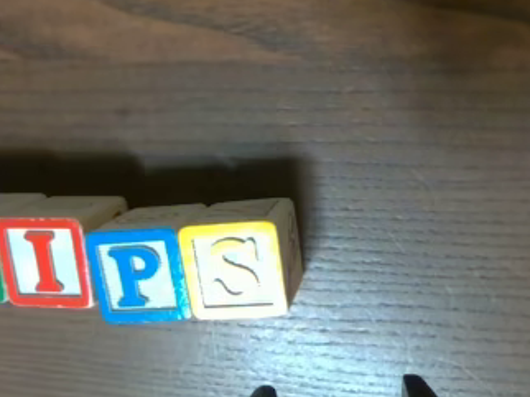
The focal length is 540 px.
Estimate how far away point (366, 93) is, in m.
0.168
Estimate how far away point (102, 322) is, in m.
0.204
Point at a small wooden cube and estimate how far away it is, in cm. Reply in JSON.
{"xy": [41, 228], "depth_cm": 16.2}
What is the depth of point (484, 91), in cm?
16.4
